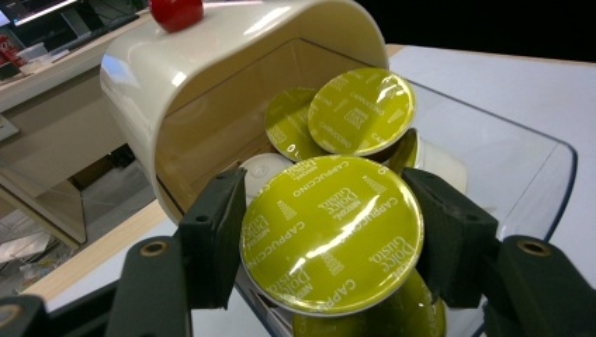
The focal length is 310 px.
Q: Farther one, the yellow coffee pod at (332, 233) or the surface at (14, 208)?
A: The more distant is the surface at (14, 208).
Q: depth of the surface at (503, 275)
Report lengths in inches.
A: Depth: 2.4 in.
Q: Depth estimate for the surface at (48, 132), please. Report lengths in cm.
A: 129.9 cm, roughly.
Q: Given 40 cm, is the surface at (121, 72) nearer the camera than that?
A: Yes
